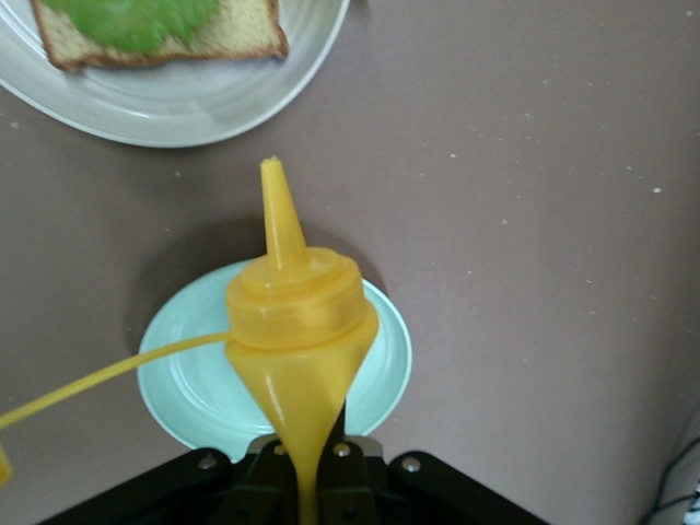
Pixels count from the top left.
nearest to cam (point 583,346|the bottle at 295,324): bottle at 295,324
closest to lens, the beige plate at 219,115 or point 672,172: beige plate at 219,115
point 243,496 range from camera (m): 0.092
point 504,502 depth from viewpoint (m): 0.095
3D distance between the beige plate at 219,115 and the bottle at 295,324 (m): 0.167
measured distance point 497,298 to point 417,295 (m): 0.070
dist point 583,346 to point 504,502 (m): 0.350
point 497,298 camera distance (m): 0.349
